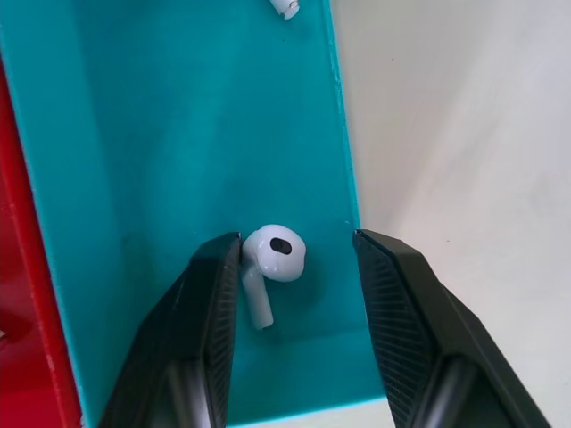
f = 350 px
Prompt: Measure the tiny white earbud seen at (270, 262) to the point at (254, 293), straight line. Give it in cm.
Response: 1.1

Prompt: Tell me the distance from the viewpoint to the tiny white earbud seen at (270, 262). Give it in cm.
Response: 9.9

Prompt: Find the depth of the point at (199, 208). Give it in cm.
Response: 10.7

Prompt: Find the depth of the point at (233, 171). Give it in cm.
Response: 10.7

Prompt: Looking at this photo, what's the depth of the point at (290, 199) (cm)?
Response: 11.2

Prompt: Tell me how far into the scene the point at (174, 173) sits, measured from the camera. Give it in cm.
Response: 10.7

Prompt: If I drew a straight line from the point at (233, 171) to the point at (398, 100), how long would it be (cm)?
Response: 5.9

